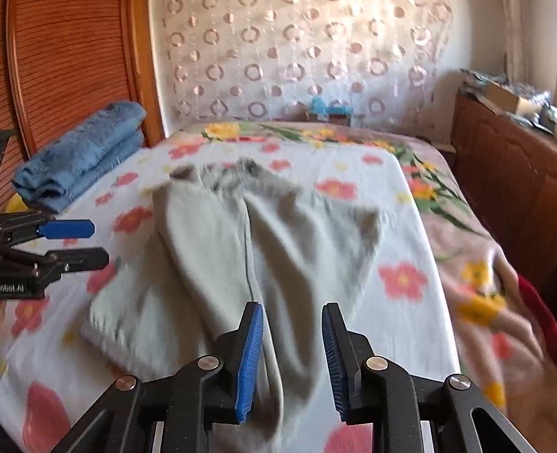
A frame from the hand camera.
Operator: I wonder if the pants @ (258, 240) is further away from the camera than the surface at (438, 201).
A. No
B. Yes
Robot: A
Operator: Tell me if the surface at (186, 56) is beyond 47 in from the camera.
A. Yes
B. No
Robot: A
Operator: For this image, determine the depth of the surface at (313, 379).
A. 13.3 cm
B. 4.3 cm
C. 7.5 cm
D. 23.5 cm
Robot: A
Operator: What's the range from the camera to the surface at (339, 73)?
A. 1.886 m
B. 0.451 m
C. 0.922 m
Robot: A
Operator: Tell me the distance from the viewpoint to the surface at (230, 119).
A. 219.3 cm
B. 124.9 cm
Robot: A
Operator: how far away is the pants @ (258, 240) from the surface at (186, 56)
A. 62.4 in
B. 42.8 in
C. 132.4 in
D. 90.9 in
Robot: D
